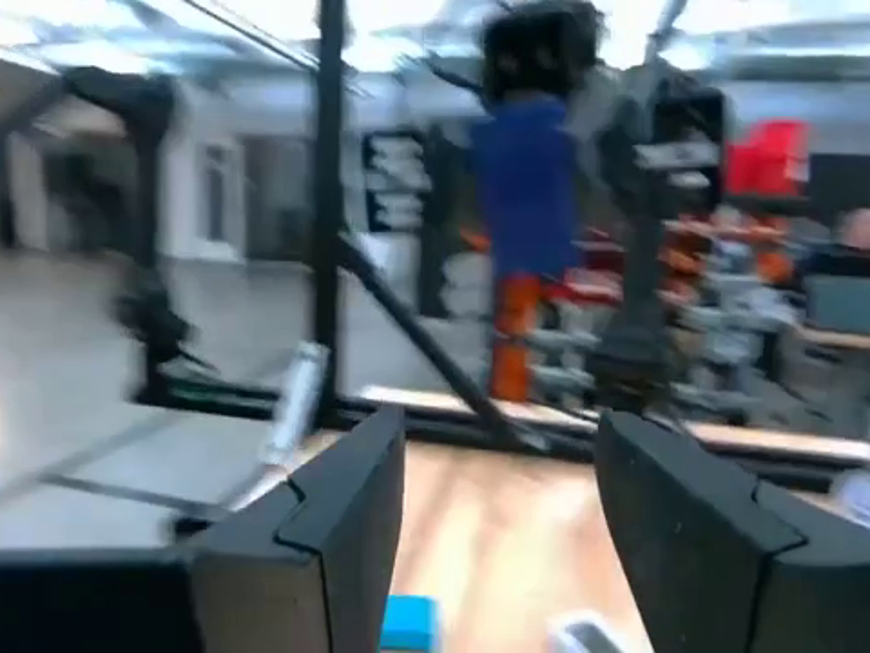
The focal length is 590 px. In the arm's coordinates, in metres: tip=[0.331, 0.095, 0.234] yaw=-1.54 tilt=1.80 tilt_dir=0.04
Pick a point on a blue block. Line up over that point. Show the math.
Blue block: pixel (412, 610)
Where the gripper would land: below the image
Offset right in the image ≈ -0.022 m
Offset up in the image ≈ 0.250 m
Image right, in the arm's axes = (cos(yaw), sin(yaw)) = (cos(-1.54), sin(-1.54)) = (0.031, -1.000)
Image up, in the arm's axes = (-sin(yaw), cos(yaw)) = (1.000, 0.031)
Move = offset right × image right + offset up × image up = -0.022 × (0.031, -1.000) + 0.250 × (1.000, 0.031) = (0.249, 0.030) m
Goal = tip + move = (0.331, 0.095) + (0.249, 0.030) = (0.580, 0.125) m
Distance to move = √(0.249² + 0.030²) = 0.251 m
Lined up before moving (within 0.02 m)? 0.251 ≥ 0.02, so no
